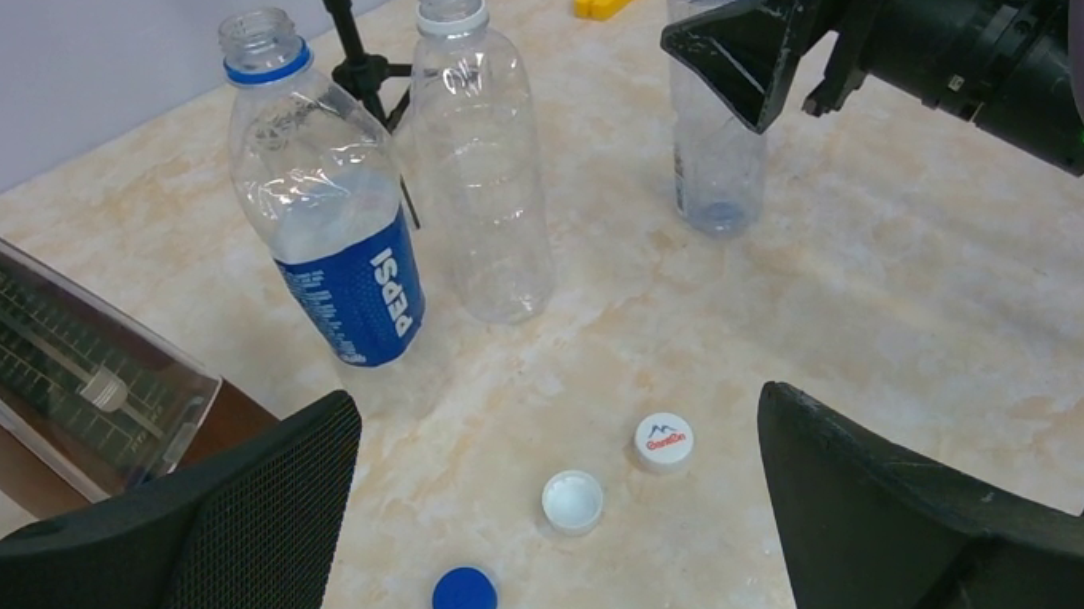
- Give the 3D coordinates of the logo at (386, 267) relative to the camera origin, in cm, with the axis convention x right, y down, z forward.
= (-7.9, -2.0, 31.5)
